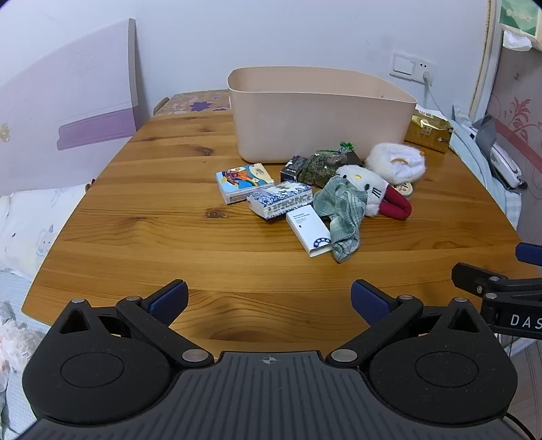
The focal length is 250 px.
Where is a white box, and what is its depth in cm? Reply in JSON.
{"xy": [307, 231], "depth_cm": 26.3}
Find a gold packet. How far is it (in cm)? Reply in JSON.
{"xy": [429, 132], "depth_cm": 42.7}
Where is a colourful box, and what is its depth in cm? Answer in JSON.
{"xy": [244, 181], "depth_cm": 31.3}
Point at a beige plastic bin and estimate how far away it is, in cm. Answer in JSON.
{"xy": [315, 111], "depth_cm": 30.6}
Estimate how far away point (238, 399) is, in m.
0.045
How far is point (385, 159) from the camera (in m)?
0.310
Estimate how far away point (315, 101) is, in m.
0.294
